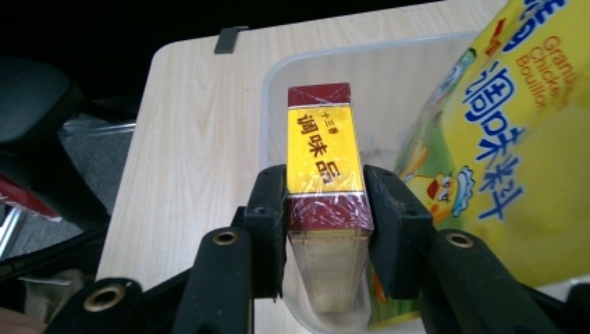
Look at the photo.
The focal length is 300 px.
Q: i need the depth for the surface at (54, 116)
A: 9.8 in
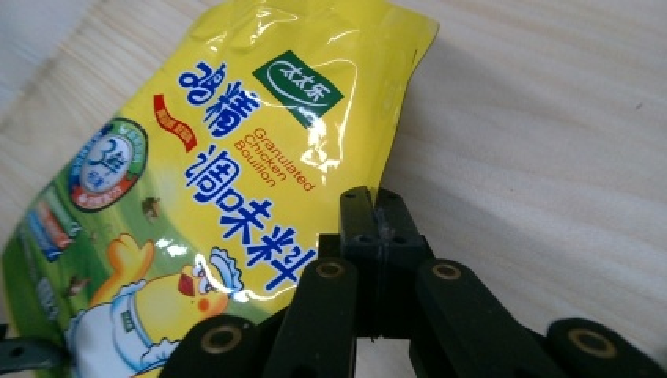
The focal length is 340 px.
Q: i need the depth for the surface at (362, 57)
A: 4.2 in
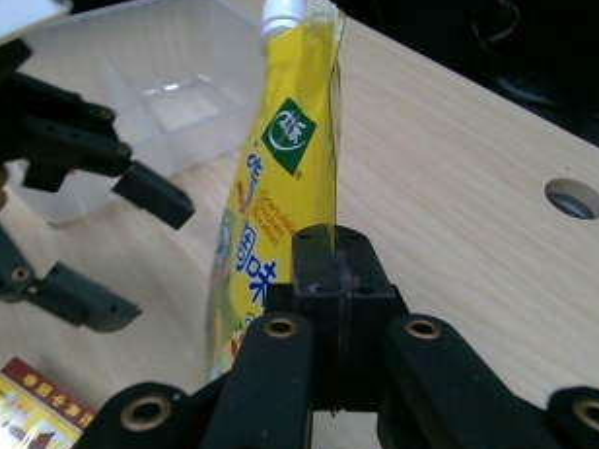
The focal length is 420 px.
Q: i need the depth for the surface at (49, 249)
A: 12.3 in
